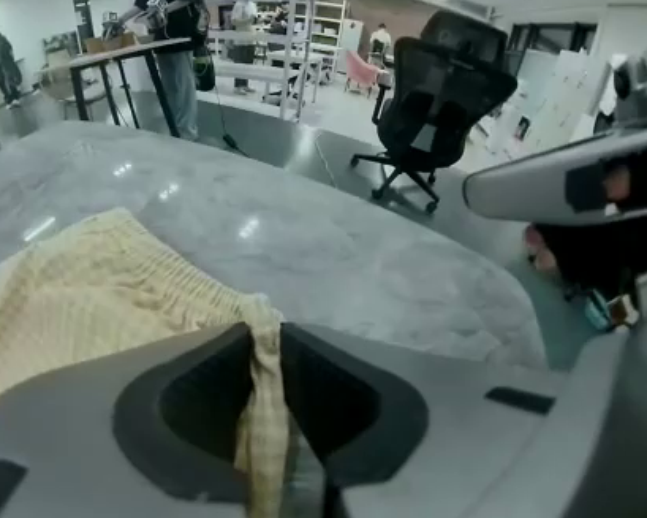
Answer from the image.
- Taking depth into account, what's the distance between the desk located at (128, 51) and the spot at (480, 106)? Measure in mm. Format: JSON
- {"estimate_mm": 1670}
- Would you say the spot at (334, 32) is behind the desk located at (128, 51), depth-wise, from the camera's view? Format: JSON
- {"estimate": true}
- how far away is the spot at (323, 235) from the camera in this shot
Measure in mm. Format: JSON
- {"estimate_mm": 181}
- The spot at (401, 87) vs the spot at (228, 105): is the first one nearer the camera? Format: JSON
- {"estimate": true}
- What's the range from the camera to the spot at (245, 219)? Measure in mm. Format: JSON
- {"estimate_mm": 171}
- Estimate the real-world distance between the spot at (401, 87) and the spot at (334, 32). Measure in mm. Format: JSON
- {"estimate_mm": 4815}
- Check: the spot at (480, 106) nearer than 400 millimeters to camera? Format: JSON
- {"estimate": false}
